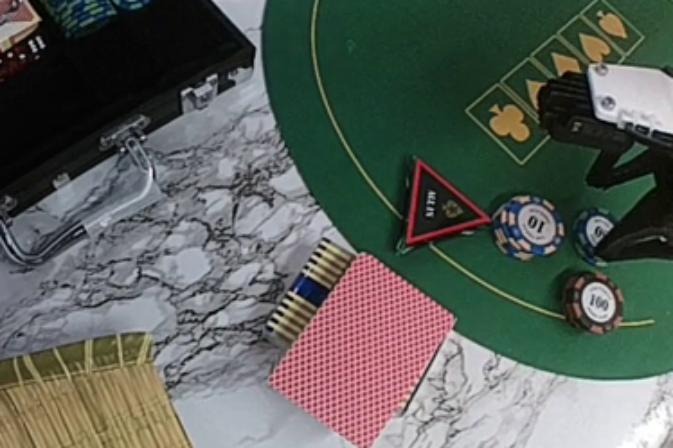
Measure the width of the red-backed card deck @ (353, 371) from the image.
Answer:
about 64 millimetres
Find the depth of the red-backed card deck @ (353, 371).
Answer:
about 307 millimetres
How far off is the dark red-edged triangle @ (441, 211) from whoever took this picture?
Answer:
about 366 millimetres
